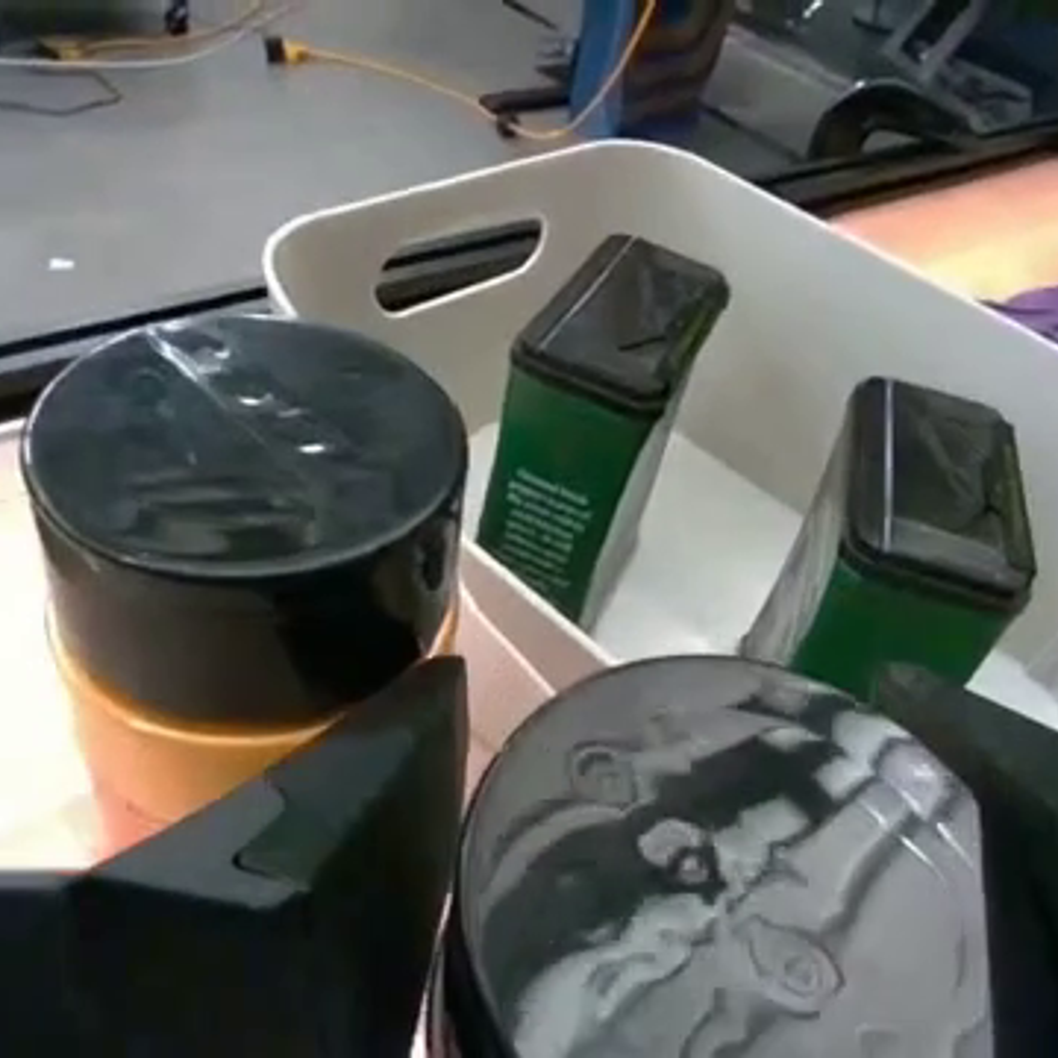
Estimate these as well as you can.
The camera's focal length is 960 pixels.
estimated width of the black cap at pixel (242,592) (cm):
4.1
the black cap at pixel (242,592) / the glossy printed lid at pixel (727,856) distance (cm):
5.0
